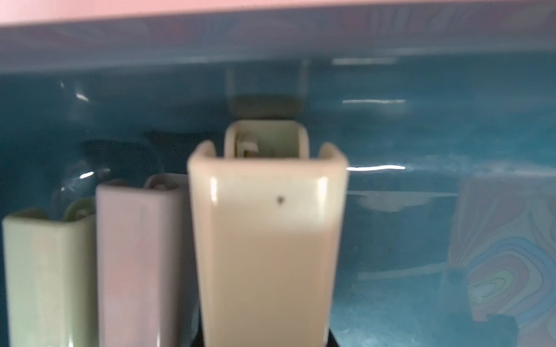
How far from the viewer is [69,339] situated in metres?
0.087

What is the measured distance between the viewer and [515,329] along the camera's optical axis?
0.374 ft

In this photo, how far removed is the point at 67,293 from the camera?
0.085 meters

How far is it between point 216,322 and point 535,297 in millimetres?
125

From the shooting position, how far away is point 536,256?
109mm

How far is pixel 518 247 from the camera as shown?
109 millimetres

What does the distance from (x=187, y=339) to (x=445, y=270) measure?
0.102 m

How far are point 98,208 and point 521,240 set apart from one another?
15.2cm

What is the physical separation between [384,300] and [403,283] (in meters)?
0.011

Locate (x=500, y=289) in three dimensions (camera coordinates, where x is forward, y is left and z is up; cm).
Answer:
(11.2, -8.7, -4.3)

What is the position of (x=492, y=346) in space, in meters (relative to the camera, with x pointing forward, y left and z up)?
(0.115, -0.086, -0.065)

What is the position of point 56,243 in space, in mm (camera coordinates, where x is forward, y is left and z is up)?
(82, 72, -21)

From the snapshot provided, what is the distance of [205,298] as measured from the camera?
0.208ft

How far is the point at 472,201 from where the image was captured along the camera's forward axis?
0.105 m

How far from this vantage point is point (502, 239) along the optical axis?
0.355 ft

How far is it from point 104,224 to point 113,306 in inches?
1.04

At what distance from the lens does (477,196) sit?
0.342 feet

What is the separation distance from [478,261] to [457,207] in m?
0.023
